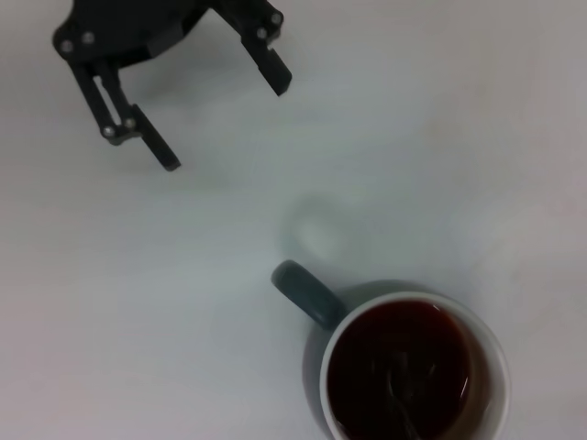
The spot at <266, 57> closer than the spot at <149, 103>? Return a boolean.
Answer:
True
What is the true 3D distance from the spot at <284, 276> to the spot at <316, 273>? [cm] Just the number.
Answer:
3.1
distance from camera to the spot at <493, 131>? [cm] Just the number.
Answer:
33.8
The spot at <284, 276> and the spot at <189, 45>: which of them is farther from the lens?
Answer:
spot at <189, 45>
Let me know the depth of the spot at <316, 273>. [cm] Just the number.
Answer:
32.5
Estimate the distance that separates the spot at <149, 103> and the spot at <266, 57>. [cm] Just the number.
Answer:
13.2
